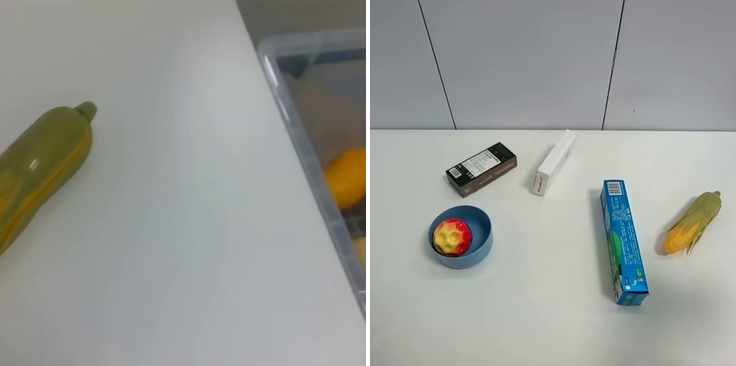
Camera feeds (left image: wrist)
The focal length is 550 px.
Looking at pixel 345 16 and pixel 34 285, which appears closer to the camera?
pixel 34 285

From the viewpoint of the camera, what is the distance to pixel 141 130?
19.24 inches

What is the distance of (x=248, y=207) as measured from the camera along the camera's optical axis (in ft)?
1.502

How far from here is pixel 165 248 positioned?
0.431 meters

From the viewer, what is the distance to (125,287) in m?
0.410

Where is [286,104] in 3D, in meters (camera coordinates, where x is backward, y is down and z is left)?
(-0.520, -0.075, -0.098)

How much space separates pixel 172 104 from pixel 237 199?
4.43 inches

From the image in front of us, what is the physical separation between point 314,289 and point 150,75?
249mm

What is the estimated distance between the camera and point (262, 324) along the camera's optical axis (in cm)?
40.4

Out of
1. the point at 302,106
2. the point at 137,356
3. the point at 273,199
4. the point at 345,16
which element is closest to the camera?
the point at 137,356

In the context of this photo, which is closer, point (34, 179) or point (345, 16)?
point (34, 179)

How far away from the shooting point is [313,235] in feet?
1.474

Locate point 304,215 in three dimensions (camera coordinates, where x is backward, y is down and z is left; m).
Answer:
(-0.460, 0.027, -0.103)

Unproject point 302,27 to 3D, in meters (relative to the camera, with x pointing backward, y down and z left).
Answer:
(-0.895, -0.252, -0.194)

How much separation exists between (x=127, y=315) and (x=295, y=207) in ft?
0.550

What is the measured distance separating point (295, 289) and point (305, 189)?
0.095 meters

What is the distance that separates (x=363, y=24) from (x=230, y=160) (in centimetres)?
58.0

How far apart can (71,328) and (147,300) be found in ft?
0.186

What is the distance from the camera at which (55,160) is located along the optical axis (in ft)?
1.369

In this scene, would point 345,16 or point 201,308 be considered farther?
point 345,16

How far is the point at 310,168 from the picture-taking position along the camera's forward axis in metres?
0.487

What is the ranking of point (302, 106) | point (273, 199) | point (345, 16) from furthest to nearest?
point (345, 16), point (302, 106), point (273, 199)

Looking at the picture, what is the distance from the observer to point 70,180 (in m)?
0.454
